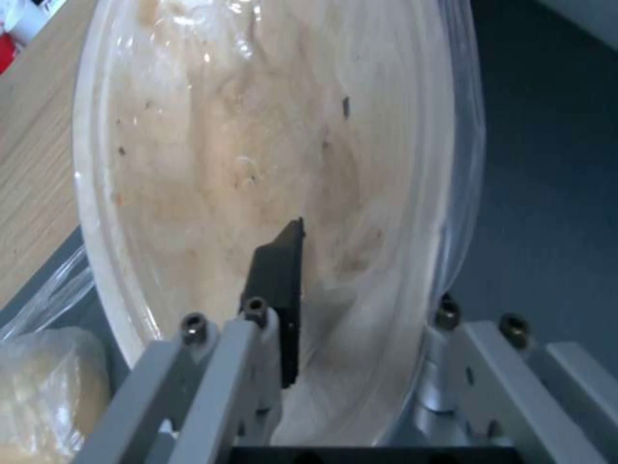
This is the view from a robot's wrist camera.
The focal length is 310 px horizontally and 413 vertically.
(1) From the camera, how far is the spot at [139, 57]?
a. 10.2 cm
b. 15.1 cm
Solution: b.
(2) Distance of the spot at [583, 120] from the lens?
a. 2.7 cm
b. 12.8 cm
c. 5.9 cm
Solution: b.
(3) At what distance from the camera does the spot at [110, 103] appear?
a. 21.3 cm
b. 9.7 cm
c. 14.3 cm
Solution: c.
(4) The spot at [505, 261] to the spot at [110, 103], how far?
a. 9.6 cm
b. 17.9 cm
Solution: b.
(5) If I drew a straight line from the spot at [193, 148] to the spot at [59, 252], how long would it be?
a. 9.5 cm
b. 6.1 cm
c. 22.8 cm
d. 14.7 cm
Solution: d.
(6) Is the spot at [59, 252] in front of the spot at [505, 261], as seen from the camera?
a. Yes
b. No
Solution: b.
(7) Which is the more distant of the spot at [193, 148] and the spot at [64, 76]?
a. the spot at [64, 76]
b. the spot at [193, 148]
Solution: a.
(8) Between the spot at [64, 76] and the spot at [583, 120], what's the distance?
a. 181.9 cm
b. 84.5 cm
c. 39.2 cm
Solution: c.
